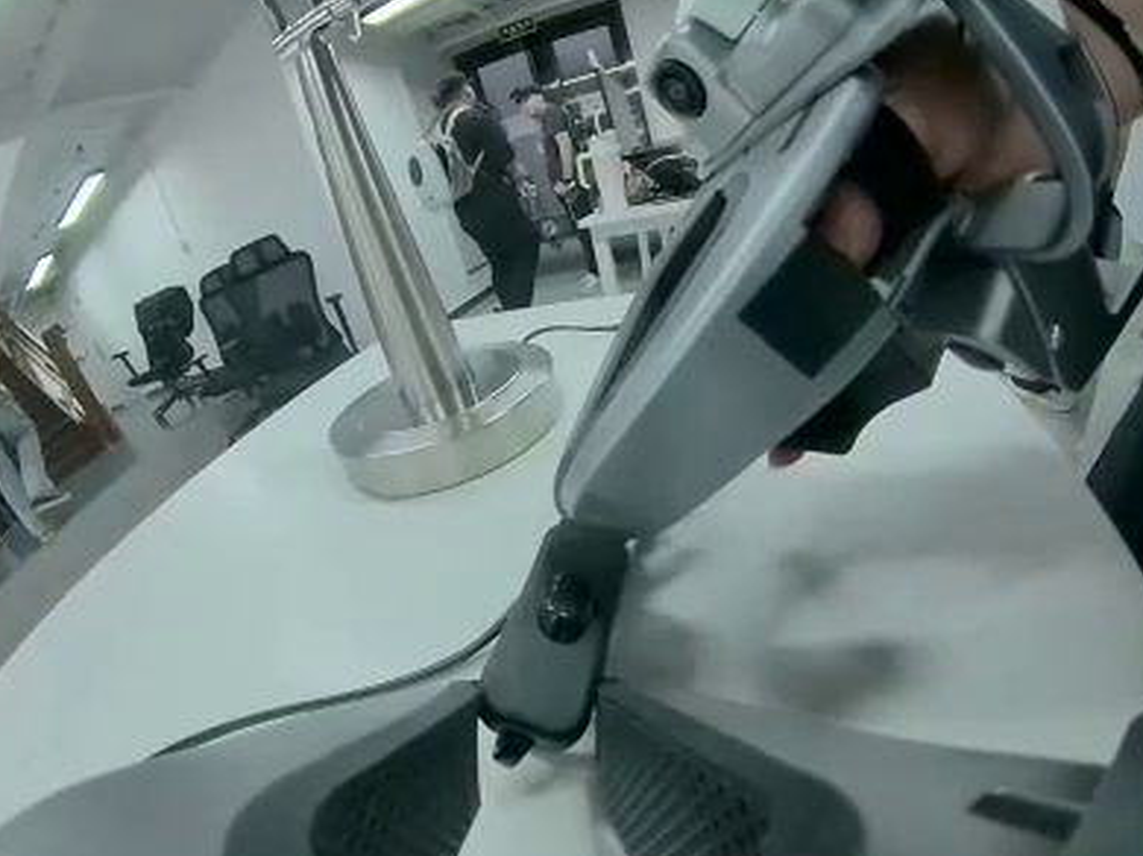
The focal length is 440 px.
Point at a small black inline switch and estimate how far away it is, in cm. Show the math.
Pixel: (546, 643)
Opposite edges: (503, 627), (604, 658)
Size in the image = sqrt((604 - 503)^2 + (658 - 627)^2) = 106 px
True size ≈ 2.5 cm
Distance = focal length * true size / size in the image = 440 * 2.5 / 106 = 10.4 cm
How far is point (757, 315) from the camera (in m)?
0.068
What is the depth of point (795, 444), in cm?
12.1
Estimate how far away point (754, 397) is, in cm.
7.5
